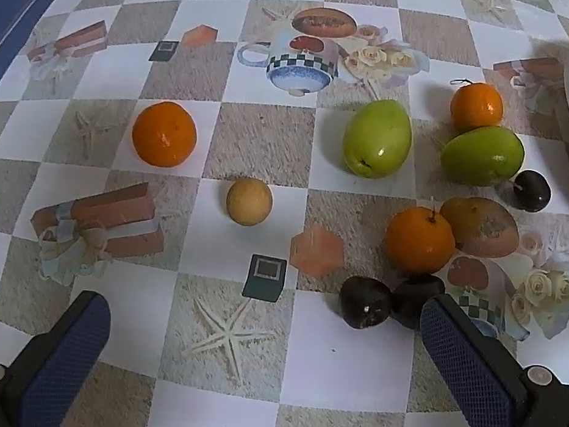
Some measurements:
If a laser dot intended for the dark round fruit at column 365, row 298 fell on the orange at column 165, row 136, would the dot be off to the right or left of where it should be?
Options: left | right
left

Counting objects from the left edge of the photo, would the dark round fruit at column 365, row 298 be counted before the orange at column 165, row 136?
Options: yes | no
no

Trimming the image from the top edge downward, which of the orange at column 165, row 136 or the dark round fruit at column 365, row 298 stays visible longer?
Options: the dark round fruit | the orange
the dark round fruit

